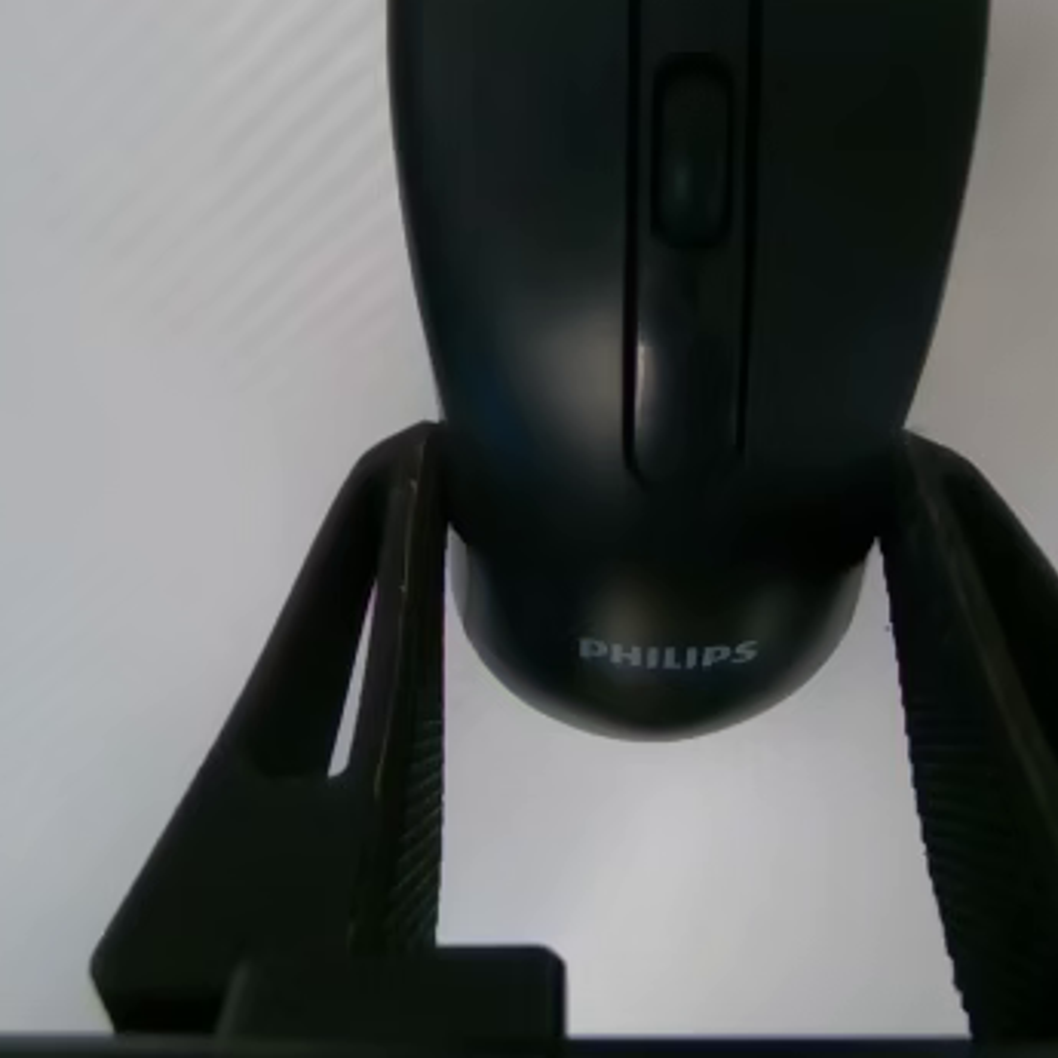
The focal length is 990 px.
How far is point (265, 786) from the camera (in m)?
0.078
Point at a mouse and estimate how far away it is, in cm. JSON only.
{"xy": [688, 118], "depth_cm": 8.8}
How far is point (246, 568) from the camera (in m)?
0.196
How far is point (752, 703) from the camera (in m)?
0.119
